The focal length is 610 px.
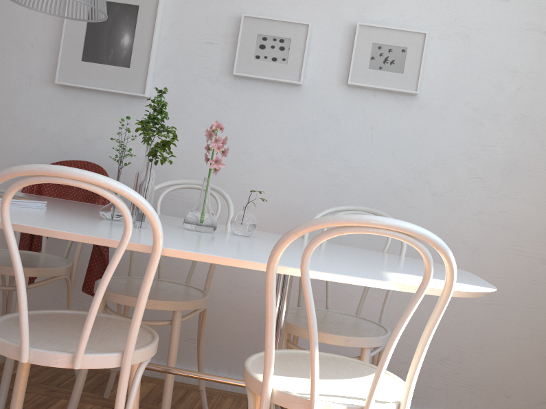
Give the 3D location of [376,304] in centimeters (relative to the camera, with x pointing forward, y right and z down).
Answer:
(270, 46, 45)

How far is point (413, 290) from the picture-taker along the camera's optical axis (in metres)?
1.38

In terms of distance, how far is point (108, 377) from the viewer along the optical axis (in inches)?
107

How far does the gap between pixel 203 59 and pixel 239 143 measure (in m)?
0.42

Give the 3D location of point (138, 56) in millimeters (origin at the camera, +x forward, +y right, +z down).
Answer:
(2767, -606, -667)

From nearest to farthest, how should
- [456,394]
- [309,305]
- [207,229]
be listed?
[309,305]
[207,229]
[456,394]

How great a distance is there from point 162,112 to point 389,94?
3.97 feet

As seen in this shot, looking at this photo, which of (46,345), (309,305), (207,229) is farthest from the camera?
(207,229)

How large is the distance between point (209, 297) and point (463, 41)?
1.61 metres

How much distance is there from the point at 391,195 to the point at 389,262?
36.0 inches

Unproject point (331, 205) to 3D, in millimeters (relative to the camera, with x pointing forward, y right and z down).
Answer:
(2717, 262, 5)

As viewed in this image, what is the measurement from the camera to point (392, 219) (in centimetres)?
114

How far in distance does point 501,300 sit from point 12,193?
2.11m

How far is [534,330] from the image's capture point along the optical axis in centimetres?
262

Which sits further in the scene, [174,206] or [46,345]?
[174,206]

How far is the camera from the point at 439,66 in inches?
105

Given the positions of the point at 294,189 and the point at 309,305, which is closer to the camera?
the point at 309,305

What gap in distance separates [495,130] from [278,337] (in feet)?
4.82

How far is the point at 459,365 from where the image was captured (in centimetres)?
266

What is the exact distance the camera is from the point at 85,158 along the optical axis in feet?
9.34

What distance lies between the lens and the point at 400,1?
105 inches

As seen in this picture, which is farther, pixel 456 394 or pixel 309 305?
pixel 456 394

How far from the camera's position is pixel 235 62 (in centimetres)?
272
